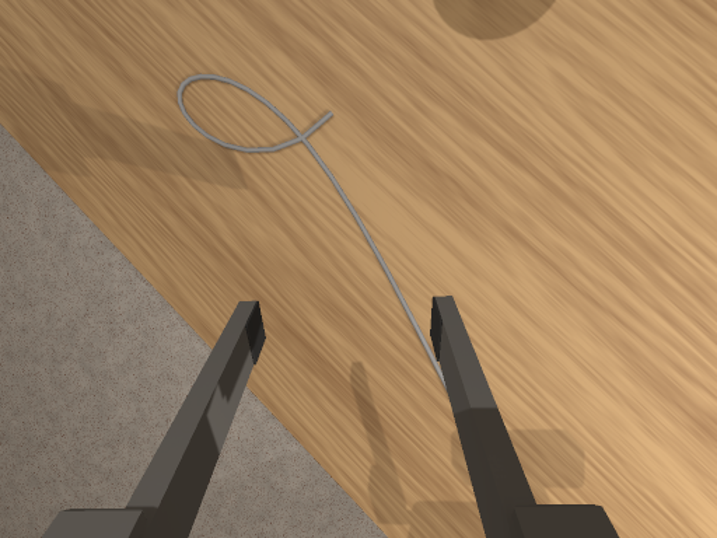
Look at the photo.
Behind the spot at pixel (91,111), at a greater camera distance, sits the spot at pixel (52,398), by 4 ft.
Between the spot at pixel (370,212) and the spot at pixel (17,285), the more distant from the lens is the spot at pixel (17,285).
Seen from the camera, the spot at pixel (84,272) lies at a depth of 5 ft.
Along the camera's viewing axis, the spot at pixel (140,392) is 5 ft out.
